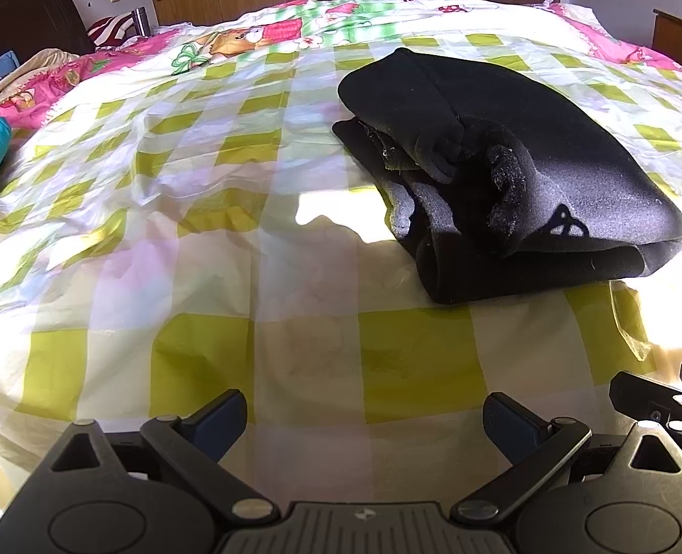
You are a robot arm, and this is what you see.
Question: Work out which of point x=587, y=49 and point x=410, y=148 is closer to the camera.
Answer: point x=410, y=148

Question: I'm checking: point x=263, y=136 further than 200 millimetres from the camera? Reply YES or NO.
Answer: YES.

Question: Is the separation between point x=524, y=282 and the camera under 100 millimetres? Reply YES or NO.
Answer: NO.

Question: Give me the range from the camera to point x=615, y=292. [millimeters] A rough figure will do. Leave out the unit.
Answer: 179

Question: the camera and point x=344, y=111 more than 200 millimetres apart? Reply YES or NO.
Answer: YES.

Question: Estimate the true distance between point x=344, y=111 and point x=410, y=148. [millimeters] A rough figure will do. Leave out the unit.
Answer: 185

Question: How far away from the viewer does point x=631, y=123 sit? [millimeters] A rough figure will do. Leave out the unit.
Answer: 317

